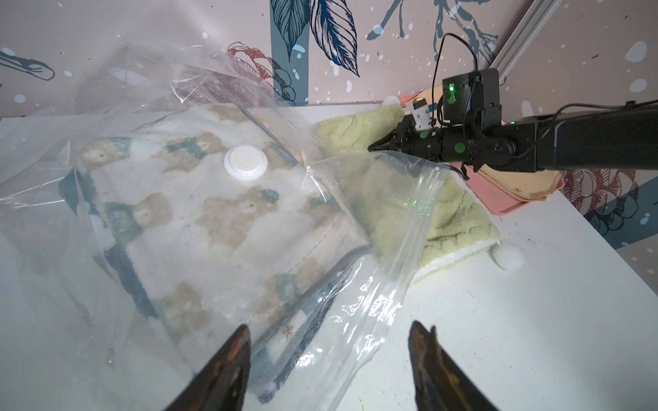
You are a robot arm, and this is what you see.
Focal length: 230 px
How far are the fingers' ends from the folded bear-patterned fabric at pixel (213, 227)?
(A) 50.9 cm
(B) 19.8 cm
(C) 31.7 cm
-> (B) 19.8 cm
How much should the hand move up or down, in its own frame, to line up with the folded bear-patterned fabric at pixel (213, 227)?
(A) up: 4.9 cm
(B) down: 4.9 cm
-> (B) down: 4.9 cm
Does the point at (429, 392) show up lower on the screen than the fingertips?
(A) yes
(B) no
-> (A) yes
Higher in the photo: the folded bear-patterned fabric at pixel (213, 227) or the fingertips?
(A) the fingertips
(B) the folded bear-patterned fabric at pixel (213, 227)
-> (B) the folded bear-patterned fabric at pixel (213, 227)
